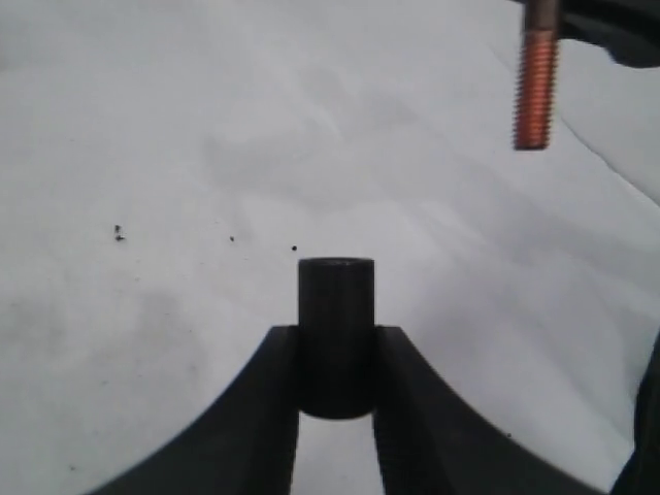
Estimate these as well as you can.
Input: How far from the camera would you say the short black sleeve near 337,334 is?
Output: 10.6cm
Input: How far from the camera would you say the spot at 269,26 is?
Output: 44.2cm
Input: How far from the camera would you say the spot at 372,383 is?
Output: 10.9cm
